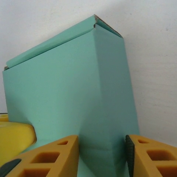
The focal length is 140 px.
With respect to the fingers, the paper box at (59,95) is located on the left.
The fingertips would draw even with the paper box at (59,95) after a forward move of 0.012 m.
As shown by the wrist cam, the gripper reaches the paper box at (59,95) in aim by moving up.
